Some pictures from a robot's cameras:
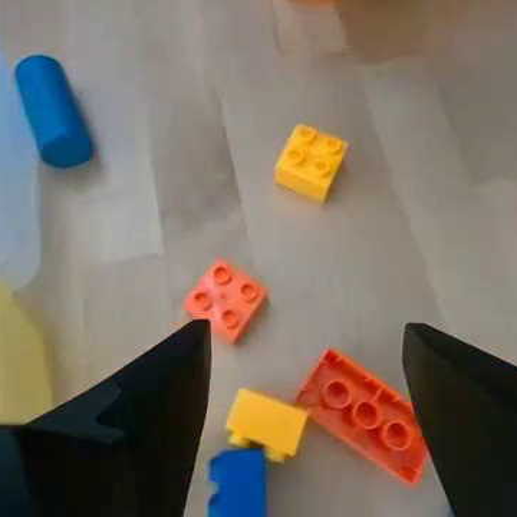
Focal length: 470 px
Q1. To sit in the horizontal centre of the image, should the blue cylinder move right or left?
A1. right

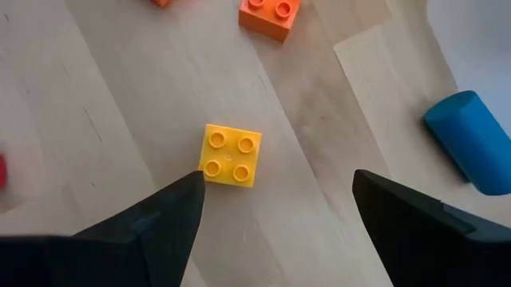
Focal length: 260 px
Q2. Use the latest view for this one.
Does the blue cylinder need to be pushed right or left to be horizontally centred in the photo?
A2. left

